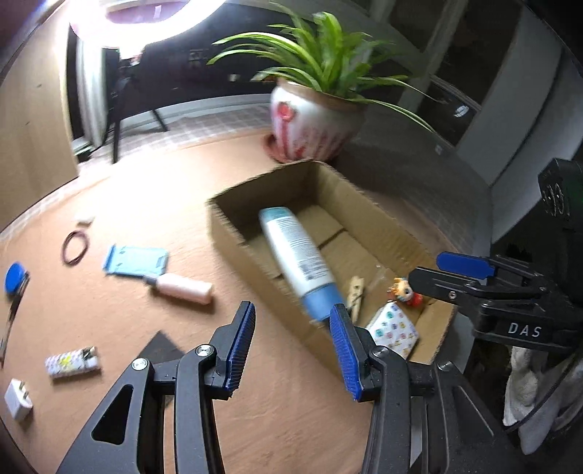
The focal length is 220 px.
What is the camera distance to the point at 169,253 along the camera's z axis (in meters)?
0.23

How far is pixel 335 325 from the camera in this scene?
10.3cm

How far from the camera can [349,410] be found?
0.567 ft

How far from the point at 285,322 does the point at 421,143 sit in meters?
1.02

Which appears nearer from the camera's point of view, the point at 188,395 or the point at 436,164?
the point at 188,395

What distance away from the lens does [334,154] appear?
0.36 m

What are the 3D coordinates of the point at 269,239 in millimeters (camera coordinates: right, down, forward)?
(-24, -10, 240)

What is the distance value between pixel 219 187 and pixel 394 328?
28.8 cm

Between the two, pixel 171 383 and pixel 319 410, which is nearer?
pixel 171 383

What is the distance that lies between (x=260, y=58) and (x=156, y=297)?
65.4 cm

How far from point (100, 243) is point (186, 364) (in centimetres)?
24.8

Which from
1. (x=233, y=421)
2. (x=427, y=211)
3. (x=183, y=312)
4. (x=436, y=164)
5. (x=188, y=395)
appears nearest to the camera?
(x=188, y=395)

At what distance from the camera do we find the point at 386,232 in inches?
10.66

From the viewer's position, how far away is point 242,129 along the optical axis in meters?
0.44

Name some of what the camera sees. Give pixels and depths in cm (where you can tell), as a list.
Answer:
- patterned tissue pack (394, 330): 19.6 cm
- blue cap (322, 301): 20.5 cm
- blue holder (137, 261): 20.4 cm
- wooden clothespin (355, 292): 23.6 cm
- patterned stick (71, 361)
- potted plant (313, 124): 29.1 cm

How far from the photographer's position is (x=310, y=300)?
0.677 feet

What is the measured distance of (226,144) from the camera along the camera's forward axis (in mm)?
381

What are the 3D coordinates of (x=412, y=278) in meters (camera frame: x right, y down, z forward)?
(0.086, 0.021, 0.144)
